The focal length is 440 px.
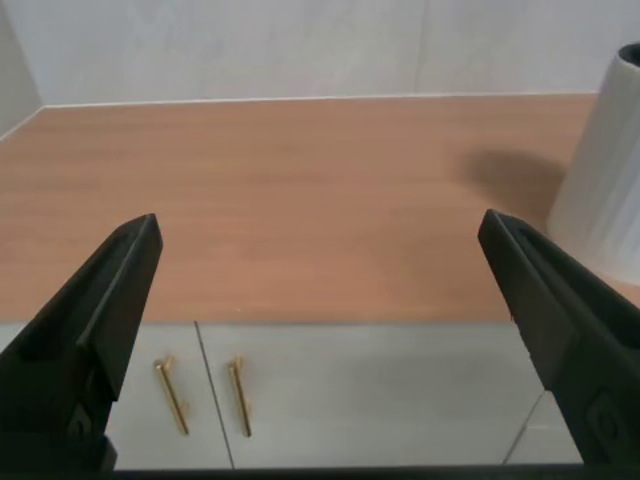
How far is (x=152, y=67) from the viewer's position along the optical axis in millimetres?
852

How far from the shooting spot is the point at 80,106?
88.5 centimetres

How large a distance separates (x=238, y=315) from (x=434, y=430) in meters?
0.349

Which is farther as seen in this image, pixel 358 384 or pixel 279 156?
pixel 279 156

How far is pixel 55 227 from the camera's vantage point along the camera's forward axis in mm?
539

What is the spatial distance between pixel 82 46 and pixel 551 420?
1.017 metres

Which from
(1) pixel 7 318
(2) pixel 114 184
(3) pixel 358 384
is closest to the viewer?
(1) pixel 7 318

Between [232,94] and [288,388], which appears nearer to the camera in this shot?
[288,388]

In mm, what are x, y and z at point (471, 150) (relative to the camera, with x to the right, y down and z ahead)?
(235, -141, 699)

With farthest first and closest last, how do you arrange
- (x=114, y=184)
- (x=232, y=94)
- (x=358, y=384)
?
(x=232, y=94), (x=114, y=184), (x=358, y=384)

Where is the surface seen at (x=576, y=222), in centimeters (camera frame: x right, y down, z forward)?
(26.4, -1.9, 46.5)

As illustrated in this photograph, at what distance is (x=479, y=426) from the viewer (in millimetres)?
596

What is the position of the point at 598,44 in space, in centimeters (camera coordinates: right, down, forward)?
(52.6, -37.1, 85.8)

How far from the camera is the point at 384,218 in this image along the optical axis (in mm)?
552

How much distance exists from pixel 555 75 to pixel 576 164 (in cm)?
53.4

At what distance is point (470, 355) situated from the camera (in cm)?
47.7

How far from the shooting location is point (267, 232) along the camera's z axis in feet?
1.730

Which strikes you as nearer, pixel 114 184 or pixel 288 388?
pixel 288 388

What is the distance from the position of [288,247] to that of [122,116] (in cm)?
54.0

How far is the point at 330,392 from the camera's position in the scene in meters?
0.525

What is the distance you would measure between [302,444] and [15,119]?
79.2 centimetres

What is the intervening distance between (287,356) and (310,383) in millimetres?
62

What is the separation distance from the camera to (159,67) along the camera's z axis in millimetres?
853
